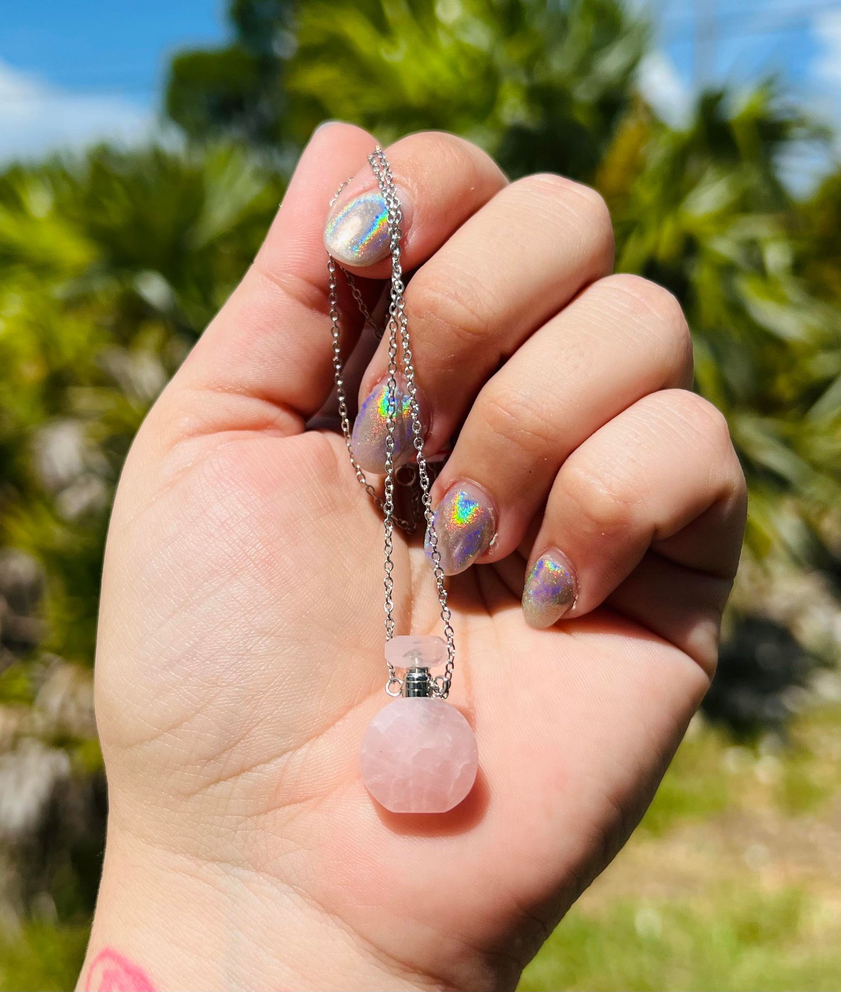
<question>What's the minimum gripper opening that fits around the faceted pink crystal bottle? A rough figure will do. Don't use digits.</question>
<answer>Two centimetres</answer>
<question>Looking at this photo, what's the depth of the silver chain? A rough figure will do. Don't use digits.</question>
<answer>Twenty-one centimetres</answer>
<question>How long is the faceted pink crystal bottle in reality? A rough figure will do. Don't use digits.</question>
<answer>Three centimetres</answer>
<question>Between the faceted pink crystal bottle at (418, 737) and the silver chain at (391, 404), how far is it? A rough figure will do. Don't use digits.</question>
<answer>Six centimetres</answer>
